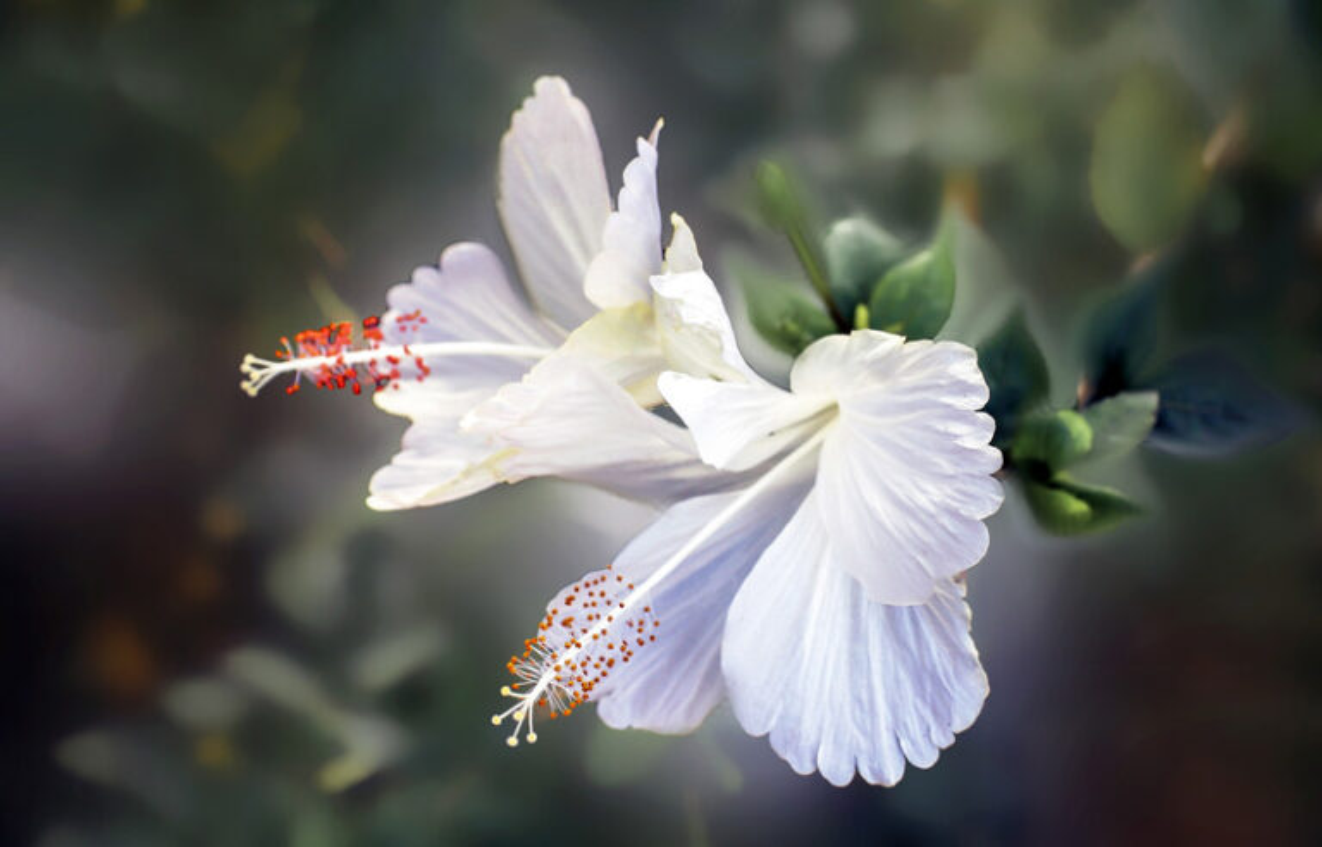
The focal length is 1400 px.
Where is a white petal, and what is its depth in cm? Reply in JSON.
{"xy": [846, 663], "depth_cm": 27.5}
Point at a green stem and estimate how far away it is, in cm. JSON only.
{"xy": [815, 274], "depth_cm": 31.8}
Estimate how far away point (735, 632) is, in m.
0.283
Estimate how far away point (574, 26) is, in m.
0.372
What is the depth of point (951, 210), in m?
0.352
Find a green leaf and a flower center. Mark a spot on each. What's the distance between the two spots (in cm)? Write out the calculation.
Green leaf: pixel (1147, 160), depth ≈ 33.5 cm
Flower center: pixel (605, 624), depth ≈ 27.9 cm
Offset across the image ≈ 16.3 cm
Depth offset = 33.5 - 27.9 = 5.6 cm
Distance = √(offset across the image² + depth offset²) = √(16.3² + 5.6²) = 17.2 cm
